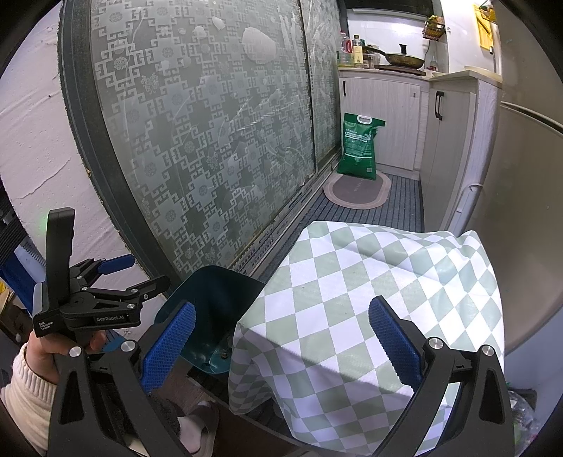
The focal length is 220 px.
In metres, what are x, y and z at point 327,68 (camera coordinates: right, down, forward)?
(0.292, -1.065, 1.036)

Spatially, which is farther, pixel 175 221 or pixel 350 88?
pixel 350 88

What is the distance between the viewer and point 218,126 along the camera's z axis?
1.583ft

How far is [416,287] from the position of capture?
8.10 inches

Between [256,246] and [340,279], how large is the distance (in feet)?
1.904

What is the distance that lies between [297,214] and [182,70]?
79.5 centimetres

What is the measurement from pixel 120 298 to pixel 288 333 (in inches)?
6.22

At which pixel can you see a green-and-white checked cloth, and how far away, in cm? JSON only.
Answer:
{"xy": [369, 288], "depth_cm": 21.8}

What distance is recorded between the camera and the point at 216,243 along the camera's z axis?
1.989ft

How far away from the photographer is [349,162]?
131.4 cm

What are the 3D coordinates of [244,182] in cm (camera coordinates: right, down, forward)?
(-11.3, -16.9, 65.1)

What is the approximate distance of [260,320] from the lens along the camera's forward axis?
0.196 m

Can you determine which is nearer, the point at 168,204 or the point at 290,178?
the point at 168,204

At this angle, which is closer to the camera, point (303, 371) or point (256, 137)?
point (303, 371)

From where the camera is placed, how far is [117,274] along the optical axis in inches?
12.04

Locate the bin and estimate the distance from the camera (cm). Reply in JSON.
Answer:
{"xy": [214, 292], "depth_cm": 53.4}

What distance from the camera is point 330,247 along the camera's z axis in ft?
0.885

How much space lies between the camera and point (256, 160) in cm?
66.7

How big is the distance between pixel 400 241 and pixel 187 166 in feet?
1.476
